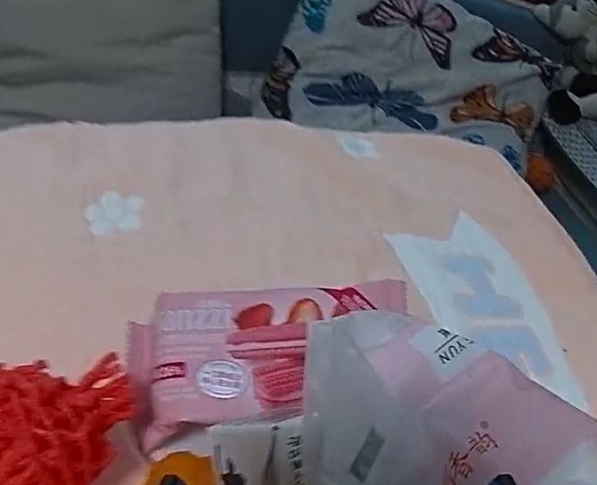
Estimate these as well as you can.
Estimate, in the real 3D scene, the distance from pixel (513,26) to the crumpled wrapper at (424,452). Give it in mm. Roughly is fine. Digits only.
1286
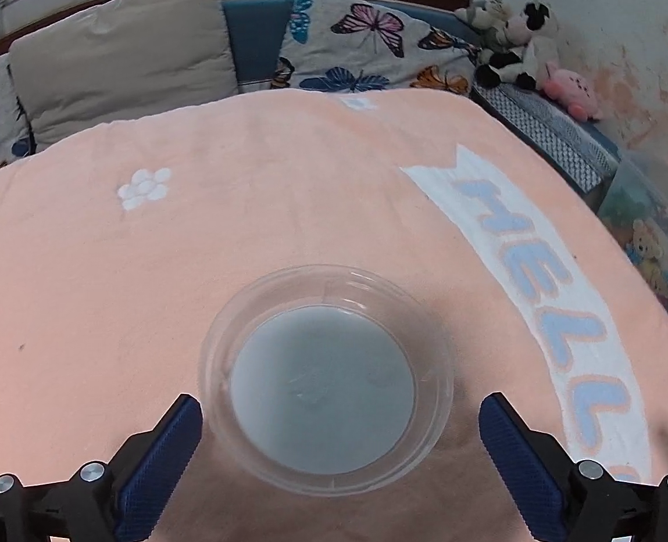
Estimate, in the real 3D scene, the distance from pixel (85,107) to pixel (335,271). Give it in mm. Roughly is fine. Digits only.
892
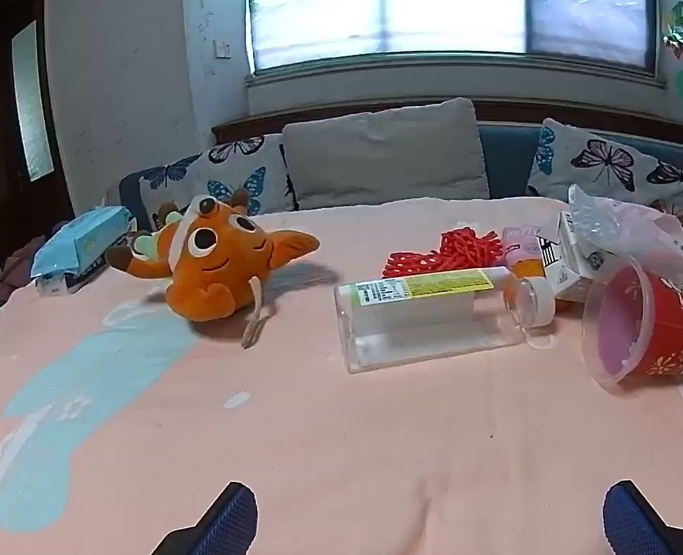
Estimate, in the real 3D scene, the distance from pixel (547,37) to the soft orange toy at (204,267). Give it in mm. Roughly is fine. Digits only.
2092
